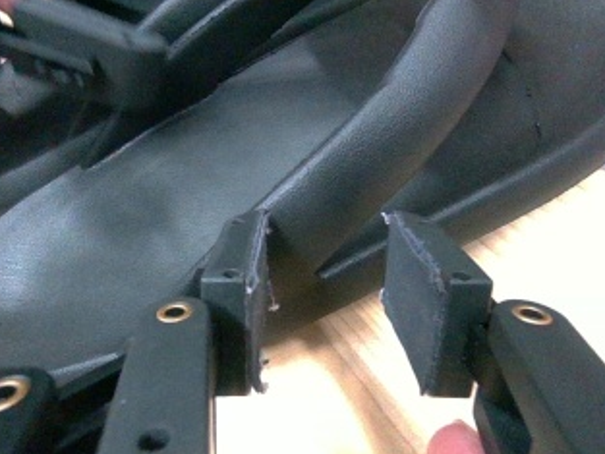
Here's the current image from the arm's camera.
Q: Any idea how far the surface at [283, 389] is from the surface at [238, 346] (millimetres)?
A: 71 millimetres.
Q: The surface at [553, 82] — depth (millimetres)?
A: 147 millimetres.
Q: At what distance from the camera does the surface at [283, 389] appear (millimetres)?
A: 135 millimetres.
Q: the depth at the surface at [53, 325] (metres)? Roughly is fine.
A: 0.13 metres.
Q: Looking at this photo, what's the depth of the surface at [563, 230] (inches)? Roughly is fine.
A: 6 inches.
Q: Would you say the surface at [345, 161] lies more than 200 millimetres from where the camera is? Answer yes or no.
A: No.
